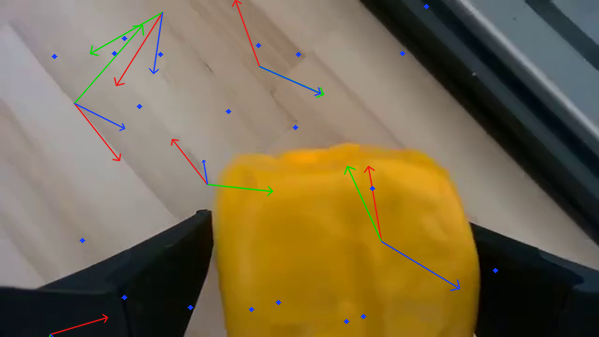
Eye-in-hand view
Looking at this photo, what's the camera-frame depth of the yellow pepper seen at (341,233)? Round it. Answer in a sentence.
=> From the look of it, the yellow pepper seen at (341,233) is 8 cm from the camera.
